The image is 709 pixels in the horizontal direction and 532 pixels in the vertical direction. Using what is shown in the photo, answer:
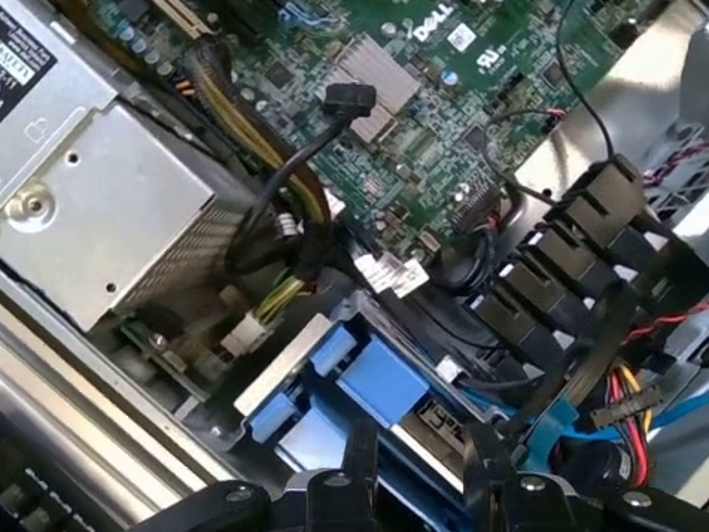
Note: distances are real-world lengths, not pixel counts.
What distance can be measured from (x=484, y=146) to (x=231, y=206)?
17.4cm

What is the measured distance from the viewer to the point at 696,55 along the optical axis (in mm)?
272

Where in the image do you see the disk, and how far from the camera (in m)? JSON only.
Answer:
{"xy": [376, 395], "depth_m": 0.205}

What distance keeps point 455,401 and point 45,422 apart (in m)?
0.276

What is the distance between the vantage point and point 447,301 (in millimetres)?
342

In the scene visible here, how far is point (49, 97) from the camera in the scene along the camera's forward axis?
189mm

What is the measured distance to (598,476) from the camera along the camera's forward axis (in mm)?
226

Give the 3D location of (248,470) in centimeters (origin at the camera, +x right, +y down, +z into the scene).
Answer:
(-3.7, 7.1, 20.2)

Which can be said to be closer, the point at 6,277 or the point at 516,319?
the point at 6,277

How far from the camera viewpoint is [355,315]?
0.680 ft

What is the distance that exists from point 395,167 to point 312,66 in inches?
2.93

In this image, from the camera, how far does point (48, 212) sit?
0.626 ft

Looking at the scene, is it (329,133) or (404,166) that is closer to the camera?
(329,133)

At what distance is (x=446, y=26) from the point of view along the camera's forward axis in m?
0.338

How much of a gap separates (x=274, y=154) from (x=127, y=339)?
10.0cm

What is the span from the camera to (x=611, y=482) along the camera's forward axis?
0.724ft

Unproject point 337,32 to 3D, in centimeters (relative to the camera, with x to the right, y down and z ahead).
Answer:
(-1.0, -13.3, 33.6)

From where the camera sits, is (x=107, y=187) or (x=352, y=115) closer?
(x=107, y=187)
